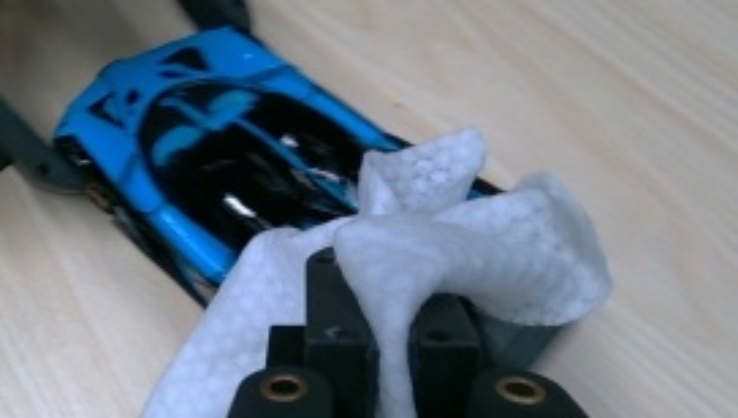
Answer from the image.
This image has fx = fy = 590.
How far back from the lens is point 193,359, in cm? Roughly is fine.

9 centimeters

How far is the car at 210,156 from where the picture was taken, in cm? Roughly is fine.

15 centimeters

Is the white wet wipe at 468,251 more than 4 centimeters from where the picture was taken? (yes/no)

yes

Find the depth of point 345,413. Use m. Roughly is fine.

0.07 meters

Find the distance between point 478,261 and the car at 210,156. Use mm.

88 millimeters

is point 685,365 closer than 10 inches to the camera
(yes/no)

yes

